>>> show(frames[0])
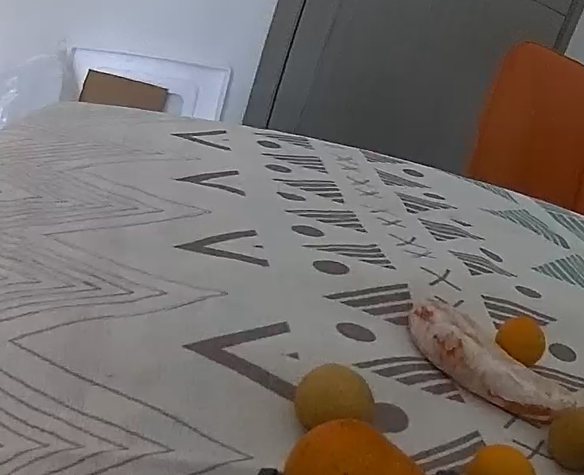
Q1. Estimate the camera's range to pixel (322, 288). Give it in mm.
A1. 268

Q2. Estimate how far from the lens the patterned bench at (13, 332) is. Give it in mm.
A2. 191

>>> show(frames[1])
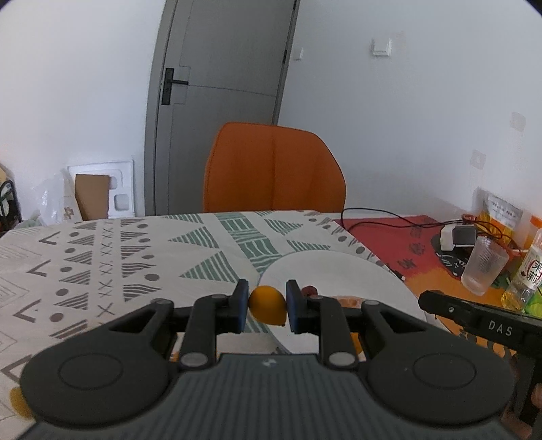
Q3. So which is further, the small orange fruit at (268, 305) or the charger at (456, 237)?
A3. charger

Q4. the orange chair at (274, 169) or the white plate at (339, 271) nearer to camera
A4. white plate

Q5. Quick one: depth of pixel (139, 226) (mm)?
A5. 383

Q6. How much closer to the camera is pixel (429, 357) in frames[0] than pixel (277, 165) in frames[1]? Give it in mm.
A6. 534

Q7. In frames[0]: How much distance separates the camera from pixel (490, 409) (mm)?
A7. 222

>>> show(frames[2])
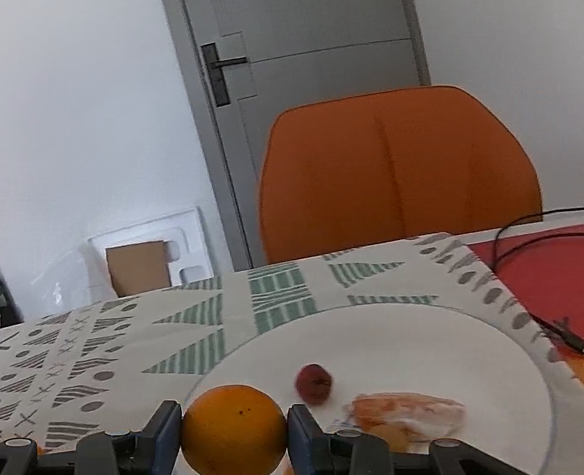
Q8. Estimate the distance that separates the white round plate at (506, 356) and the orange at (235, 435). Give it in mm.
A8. 191

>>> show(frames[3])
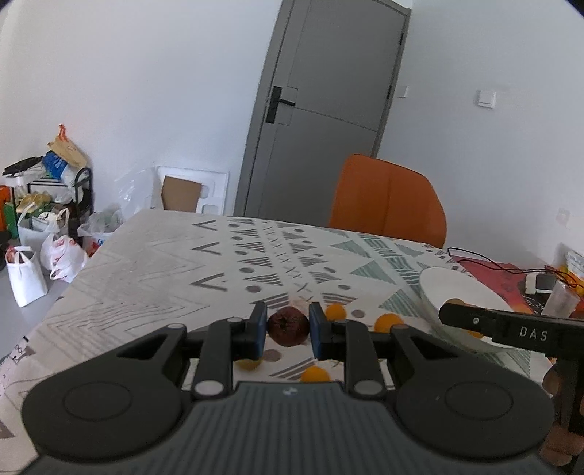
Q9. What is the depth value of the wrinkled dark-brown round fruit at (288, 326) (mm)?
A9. 128

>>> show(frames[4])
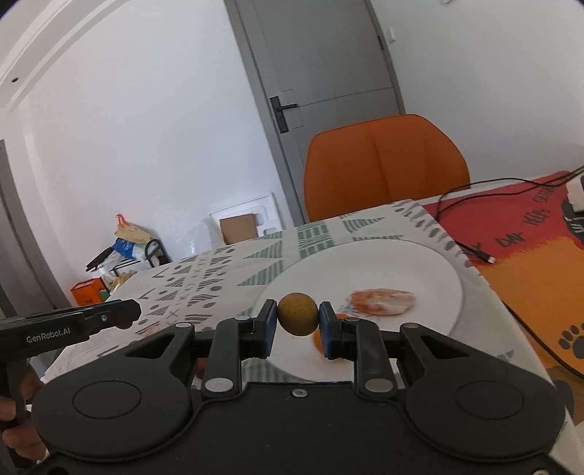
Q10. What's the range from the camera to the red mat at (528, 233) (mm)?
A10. 289

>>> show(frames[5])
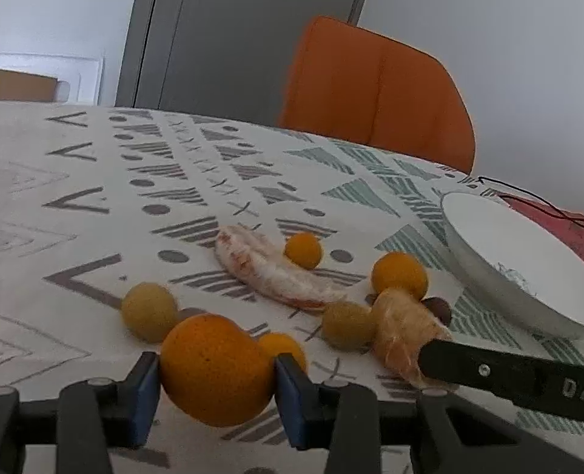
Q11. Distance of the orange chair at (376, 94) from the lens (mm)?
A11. 867

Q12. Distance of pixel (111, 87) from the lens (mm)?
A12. 1484

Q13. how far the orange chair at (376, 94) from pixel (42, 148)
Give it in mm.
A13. 697

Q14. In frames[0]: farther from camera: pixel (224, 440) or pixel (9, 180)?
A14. pixel (9, 180)

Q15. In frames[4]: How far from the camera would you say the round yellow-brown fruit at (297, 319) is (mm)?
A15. 119

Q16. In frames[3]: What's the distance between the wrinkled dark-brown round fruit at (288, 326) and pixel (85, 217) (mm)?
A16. 1771

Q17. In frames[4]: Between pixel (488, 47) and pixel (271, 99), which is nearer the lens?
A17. pixel (488, 47)

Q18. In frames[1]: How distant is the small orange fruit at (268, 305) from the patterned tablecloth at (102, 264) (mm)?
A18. 271

